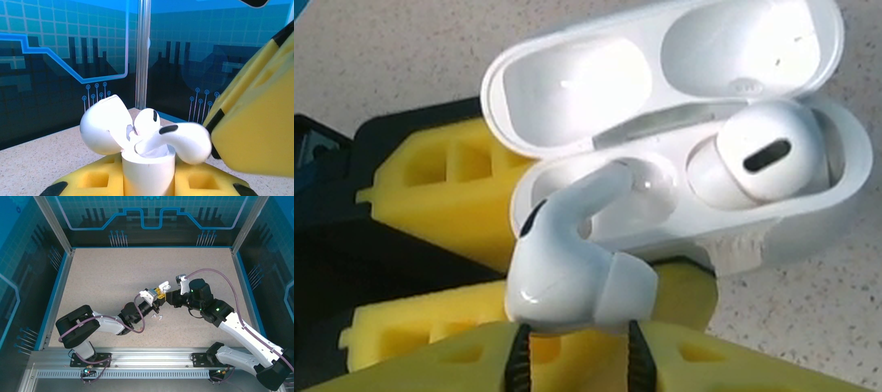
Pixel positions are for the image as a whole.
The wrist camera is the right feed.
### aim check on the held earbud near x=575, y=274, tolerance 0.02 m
Yes.

